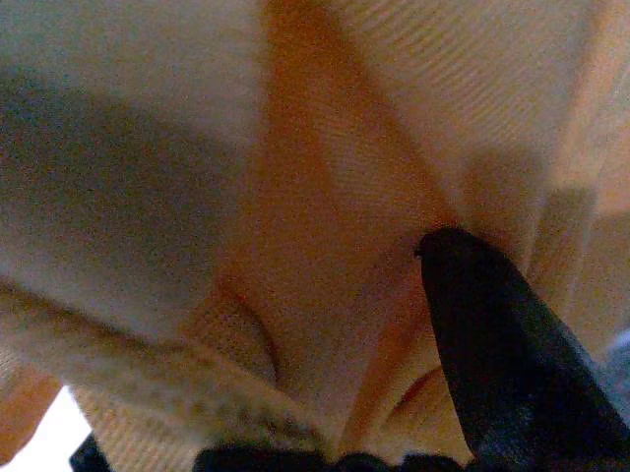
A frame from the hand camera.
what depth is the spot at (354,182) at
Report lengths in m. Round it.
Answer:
0.08 m
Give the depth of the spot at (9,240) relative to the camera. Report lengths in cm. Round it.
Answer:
6 cm
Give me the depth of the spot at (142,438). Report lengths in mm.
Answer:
69 mm
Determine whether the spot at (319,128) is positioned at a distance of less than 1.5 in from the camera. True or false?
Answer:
False
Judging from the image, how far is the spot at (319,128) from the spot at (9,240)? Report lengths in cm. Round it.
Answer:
5 cm
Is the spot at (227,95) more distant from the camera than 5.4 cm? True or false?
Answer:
True
